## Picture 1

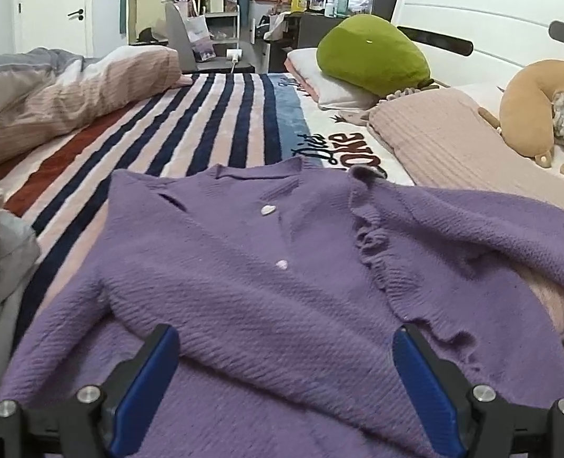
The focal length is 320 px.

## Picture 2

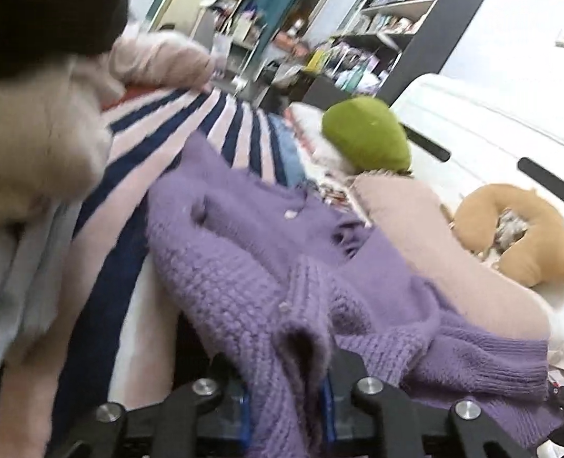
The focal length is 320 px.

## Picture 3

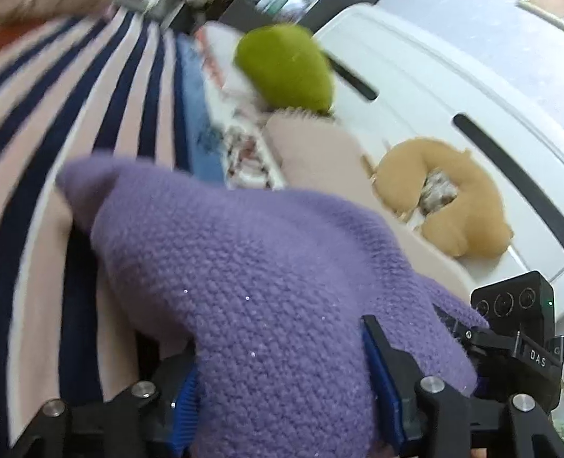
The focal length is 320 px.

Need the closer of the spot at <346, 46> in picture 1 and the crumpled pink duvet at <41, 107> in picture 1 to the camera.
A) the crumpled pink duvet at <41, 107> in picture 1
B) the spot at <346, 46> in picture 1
A
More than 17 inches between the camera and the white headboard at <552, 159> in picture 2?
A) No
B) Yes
B
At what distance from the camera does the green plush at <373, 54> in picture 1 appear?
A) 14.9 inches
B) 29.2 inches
B
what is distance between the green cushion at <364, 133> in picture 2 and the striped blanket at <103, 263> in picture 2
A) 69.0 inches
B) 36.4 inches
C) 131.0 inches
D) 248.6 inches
B
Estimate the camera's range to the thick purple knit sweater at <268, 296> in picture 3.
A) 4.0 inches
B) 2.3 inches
A
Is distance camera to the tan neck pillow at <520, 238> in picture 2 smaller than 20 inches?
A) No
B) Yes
A
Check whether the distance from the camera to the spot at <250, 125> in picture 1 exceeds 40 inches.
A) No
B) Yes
A
